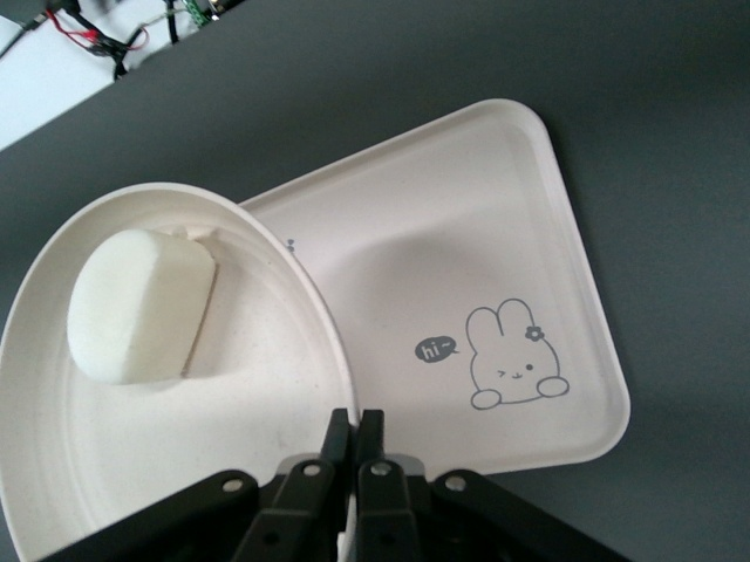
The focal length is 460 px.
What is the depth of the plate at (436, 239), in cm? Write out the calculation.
Actual span ≈ 22.8 cm
Opposite edges: (384, 143), (522, 469)
Apparent span = sqrt((522 - 384)^2 + (469 - 143)^2) = 354 px
Distance from the camera = focal length * actual span / apparent span = 460 * 22.8 / 354 = 29.6 cm
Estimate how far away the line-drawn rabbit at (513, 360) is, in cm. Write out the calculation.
Actual span ≈ 6.2 cm
Opposite edges: (503, 301), (521, 402)
Apparent span = sqrt((521 - 503)^2 + (402 - 301)^2) = 103 px
Distance from the camera = focal length * actual span / apparent span = 460 * 6.2 / 103 = 27.7 cm
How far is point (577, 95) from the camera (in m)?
0.272
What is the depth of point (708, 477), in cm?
24.2
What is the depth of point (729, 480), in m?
0.239
